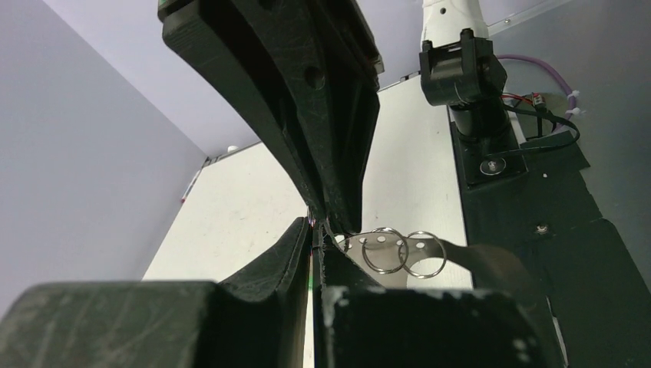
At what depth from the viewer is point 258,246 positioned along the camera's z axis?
0.592m

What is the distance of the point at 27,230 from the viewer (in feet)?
2.053

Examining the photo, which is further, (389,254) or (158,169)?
(158,169)

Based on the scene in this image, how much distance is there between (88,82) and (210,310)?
973 millimetres

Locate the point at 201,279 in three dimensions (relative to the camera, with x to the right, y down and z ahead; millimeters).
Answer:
(-228, 171, 619)

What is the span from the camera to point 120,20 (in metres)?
0.760

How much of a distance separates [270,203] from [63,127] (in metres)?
0.497

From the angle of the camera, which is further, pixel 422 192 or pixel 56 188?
pixel 56 188

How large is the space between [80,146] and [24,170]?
0.122 meters

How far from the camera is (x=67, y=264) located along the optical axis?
2.200 feet

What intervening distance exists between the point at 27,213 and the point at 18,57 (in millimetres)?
328

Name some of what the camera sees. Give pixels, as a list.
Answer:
- grey keyring (452, 251)

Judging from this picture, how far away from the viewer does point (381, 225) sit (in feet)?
1.526

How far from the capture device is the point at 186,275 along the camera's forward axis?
25.96 inches

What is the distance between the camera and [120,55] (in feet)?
2.728

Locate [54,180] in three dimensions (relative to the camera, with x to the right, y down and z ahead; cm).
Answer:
(-56.0, -1.6, 68.4)

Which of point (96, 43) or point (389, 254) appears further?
point (96, 43)

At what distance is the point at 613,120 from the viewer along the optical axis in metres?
0.377
